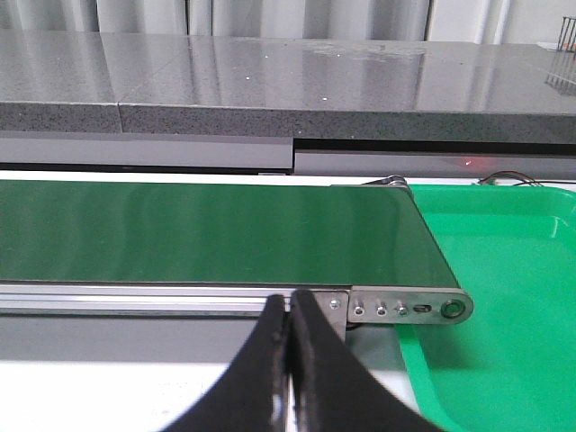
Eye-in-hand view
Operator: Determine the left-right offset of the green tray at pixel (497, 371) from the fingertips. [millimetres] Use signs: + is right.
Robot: +147
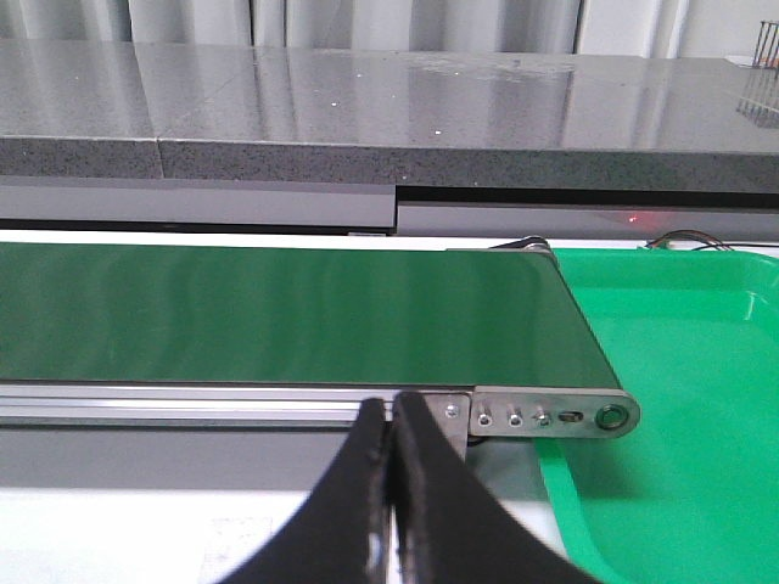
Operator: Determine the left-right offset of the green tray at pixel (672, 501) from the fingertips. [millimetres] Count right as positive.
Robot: +146
